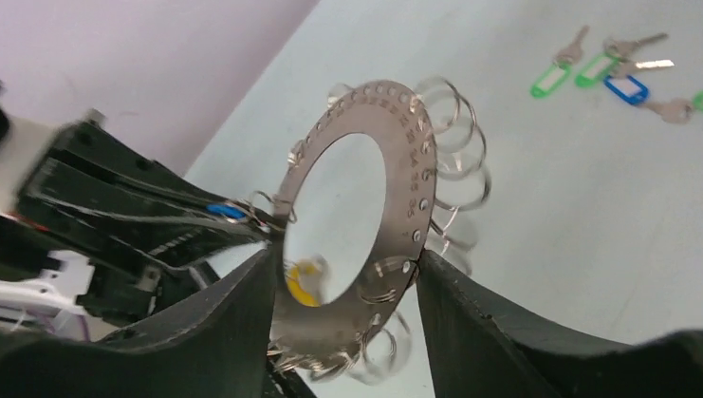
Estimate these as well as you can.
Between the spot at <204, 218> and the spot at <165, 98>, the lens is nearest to the spot at <204, 218>.
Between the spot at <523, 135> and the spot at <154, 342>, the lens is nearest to the spot at <154, 342>.
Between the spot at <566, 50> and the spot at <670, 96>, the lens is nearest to the spot at <670, 96>.
